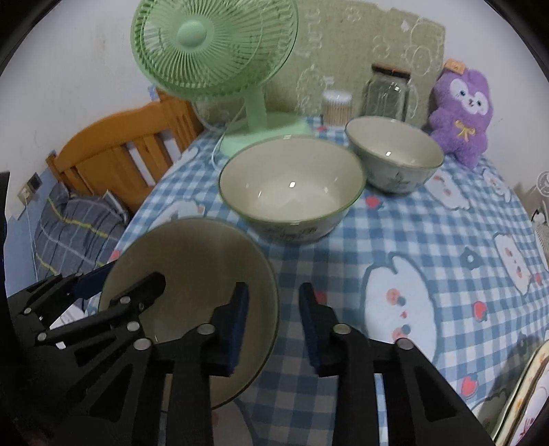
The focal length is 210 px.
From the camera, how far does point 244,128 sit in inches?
13.53

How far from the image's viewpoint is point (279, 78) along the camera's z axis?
0.343 m

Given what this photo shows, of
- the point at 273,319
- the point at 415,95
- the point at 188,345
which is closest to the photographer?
the point at 188,345

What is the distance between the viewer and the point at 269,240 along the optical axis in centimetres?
21.4

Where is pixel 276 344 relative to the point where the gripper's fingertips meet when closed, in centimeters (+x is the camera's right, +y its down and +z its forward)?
(0.2, 4.9, 2.2)

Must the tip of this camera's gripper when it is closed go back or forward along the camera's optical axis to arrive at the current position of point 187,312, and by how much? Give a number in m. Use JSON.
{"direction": "forward", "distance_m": 0.020}

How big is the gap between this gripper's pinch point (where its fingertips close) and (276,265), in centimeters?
6.7

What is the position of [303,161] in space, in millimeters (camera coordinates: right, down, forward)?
(32, -79, 212)

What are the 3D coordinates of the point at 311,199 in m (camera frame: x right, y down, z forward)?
(0.039, -0.037, 0.209)

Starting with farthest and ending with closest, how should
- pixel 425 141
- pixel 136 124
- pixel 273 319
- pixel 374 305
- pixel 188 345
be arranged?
1. pixel 136 124
2. pixel 425 141
3. pixel 374 305
4. pixel 273 319
5. pixel 188 345

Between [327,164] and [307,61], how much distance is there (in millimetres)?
287

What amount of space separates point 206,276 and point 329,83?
0.416 m

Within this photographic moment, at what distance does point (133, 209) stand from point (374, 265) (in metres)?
0.884

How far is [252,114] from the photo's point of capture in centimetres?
31.1

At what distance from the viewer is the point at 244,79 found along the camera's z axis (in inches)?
7.78

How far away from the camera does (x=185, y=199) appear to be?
0.897ft

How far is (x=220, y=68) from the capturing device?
6.85 inches

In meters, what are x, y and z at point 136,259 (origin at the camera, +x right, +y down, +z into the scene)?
(-0.102, 0.017, 0.133)

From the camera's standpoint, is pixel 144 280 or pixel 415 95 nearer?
pixel 144 280

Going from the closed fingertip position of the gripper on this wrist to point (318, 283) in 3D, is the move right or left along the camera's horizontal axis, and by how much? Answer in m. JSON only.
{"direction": "right", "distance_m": 0.039}

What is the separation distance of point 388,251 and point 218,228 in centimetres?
16.1

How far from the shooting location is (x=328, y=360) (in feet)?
0.213

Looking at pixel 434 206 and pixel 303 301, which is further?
pixel 434 206

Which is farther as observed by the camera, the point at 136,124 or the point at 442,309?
the point at 136,124

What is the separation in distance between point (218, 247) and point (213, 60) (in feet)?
0.659

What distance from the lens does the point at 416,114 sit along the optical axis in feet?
1.069

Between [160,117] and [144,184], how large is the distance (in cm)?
31.1
